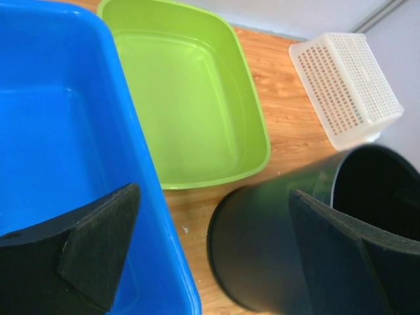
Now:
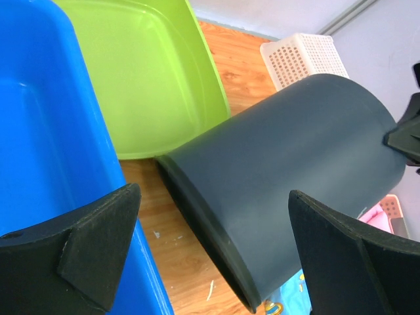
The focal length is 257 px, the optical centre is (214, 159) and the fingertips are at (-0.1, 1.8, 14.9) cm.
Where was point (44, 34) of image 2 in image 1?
[87, 43]
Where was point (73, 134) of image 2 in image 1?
[112, 135]
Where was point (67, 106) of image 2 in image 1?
[107, 109]
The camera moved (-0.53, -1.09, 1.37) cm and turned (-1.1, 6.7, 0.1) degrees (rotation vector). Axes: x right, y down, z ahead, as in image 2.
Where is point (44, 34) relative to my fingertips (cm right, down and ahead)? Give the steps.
Match in image 1: (87, 43)
Lens distortion: small
With the camera's turn undone = (87, 43) rotated by (1.1, -6.7, -0.1) degrees = (45, 29)
Parallax in y = 29 − 34 = -5 px, too small to triangulate
Depth ≈ 27.3 cm
Right of the camera ≈ -18.3 cm
Down from the camera ≈ -13.5 cm
Offset = (right, down, depth) − fingertips = (-18.3, -13.5, 27.3) − (-0.1, 1.8, 14.9) = (-18.2, -15.3, 12.4) cm
Between the fingers? no
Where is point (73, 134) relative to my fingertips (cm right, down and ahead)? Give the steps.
Match in image 1: (112, 135)
Lens distortion: small
With the camera's turn undone = (112, 135) rotated by (1.1, -6.7, -0.1) degrees = (75, 129)
Parallax in y = 129 − 134 = -5 px, too small to triangulate
Depth ≈ 28.3 cm
Right of the camera ≈ -15.6 cm
Down from the camera ≈ -2.9 cm
Offset = (right, down, depth) − fingertips = (-15.6, -2.9, 28.3) − (-0.1, 1.8, 14.9) = (-15.5, -4.7, 13.4) cm
Between the fingers? no
